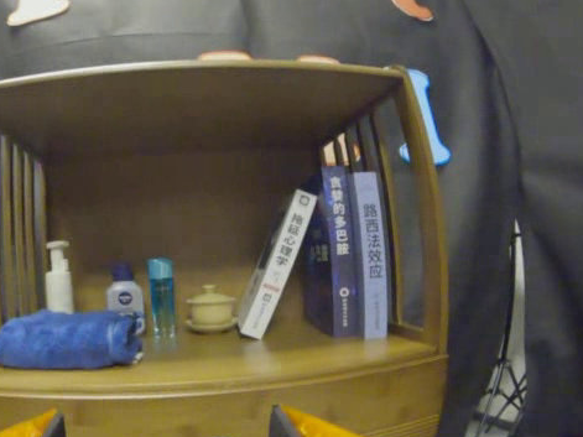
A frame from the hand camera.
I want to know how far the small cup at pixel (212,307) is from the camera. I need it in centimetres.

61.8 centimeters

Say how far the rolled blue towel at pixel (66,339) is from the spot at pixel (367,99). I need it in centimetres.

54.4 centimeters

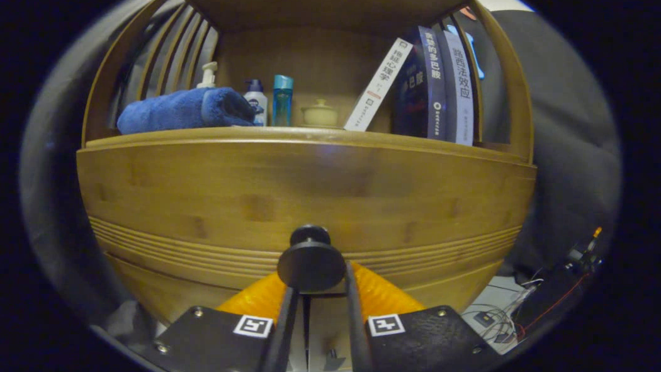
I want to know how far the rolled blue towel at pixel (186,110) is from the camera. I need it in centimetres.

16.3 centimeters

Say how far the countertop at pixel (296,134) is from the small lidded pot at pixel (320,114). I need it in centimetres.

27.0 centimeters

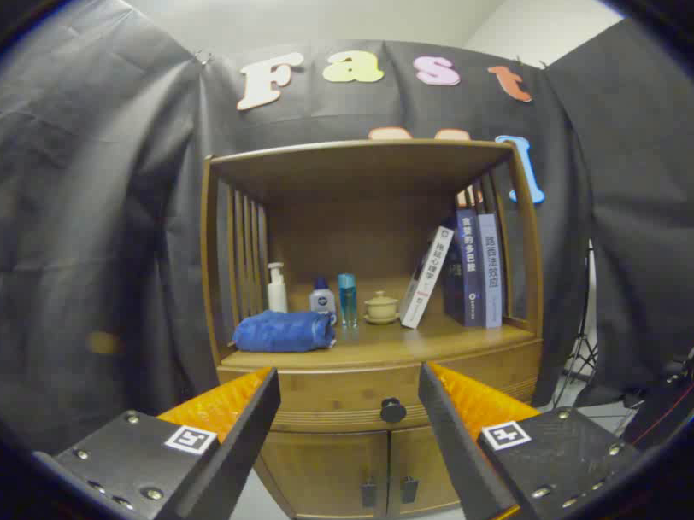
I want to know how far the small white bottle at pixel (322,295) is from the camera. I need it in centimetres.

68.4 centimeters

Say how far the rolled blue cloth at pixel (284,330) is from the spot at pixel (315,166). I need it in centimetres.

34.8 centimeters

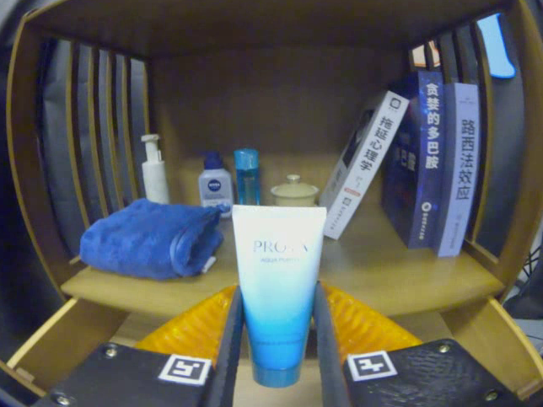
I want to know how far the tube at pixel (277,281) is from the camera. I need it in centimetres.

11.8 centimeters

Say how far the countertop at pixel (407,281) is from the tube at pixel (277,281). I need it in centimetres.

23.6 centimeters

